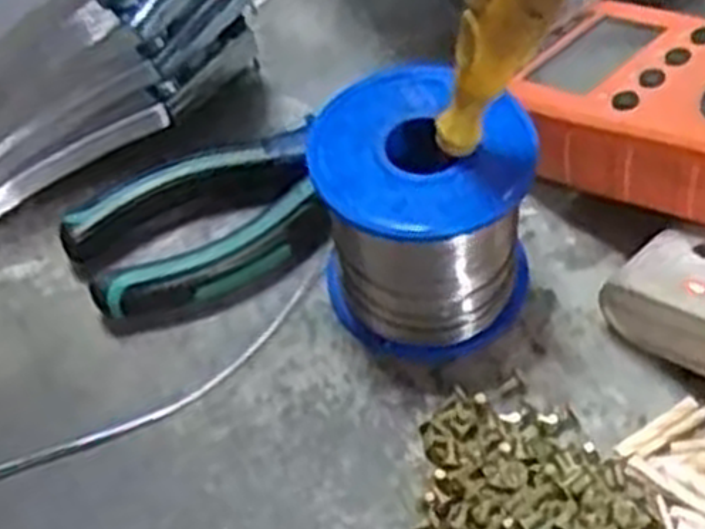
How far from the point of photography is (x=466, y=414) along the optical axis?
335 mm

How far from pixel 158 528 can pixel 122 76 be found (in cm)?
14.8

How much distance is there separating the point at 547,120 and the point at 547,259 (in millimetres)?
48

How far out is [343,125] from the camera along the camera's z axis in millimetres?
331

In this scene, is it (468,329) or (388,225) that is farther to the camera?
(468,329)

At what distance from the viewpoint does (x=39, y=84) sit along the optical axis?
1.205ft

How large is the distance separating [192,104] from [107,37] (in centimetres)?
5.2

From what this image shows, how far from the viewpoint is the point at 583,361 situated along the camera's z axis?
348mm

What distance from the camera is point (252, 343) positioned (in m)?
0.362

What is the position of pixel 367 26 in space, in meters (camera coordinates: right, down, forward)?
(0.007, -0.094, 0.450)

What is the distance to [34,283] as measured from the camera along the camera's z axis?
38.2 cm

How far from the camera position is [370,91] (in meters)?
0.338

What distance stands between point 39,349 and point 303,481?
0.324 ft

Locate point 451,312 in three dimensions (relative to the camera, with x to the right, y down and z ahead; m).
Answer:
(0.031, 0.015, 0.341)

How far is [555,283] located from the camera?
367 mm

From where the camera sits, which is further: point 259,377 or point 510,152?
point 259,377

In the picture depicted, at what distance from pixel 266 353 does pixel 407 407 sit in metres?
0.049

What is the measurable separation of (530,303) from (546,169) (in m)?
0.047

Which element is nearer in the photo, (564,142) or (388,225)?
(388,225)

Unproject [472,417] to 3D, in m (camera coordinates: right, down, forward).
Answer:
(0.036, 0.046, 0.333)

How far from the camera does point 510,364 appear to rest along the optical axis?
13.71 inches
